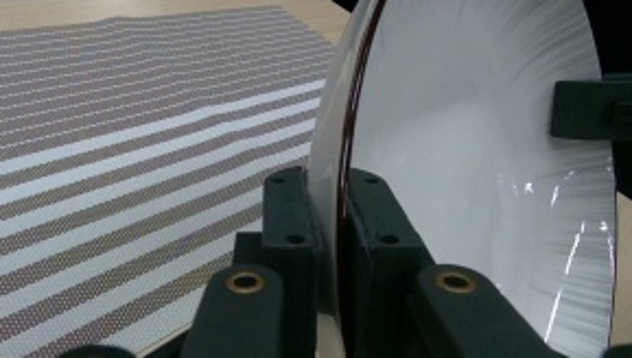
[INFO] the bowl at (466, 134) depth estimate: 175 mm
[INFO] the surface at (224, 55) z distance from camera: 454 mm
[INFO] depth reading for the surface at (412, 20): 135 mm
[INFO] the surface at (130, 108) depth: 352 mm
